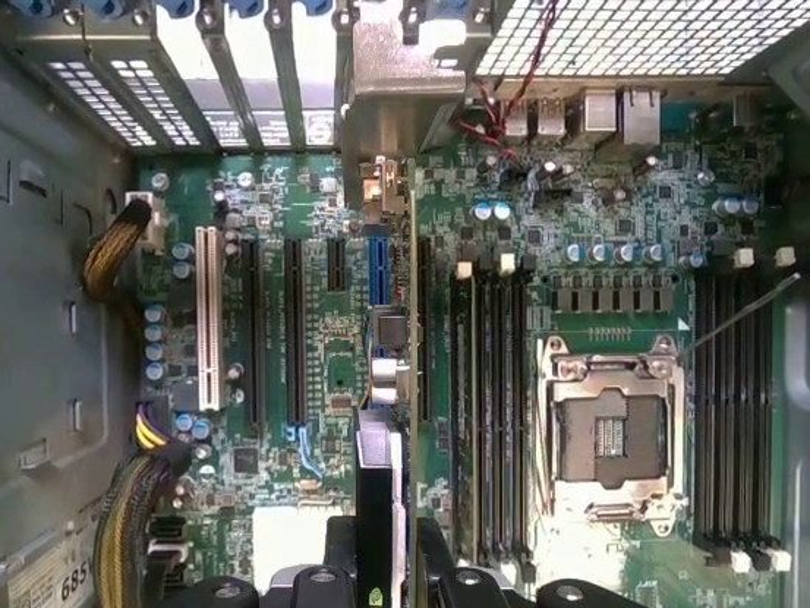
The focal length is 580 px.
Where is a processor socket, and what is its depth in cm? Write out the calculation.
Pixel: (612, 410)
Opposite edges: (611, 355), (611, 520)
Size in pixels = 520 - 355 = 165 px
Physical size ≈ 8.3 cm
Distance = focal length × physical size / size in pixels = 580 × 8.3 / 165 = 29.2 cm
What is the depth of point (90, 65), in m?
0.186
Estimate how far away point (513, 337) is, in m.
0.283
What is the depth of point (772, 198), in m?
0.286
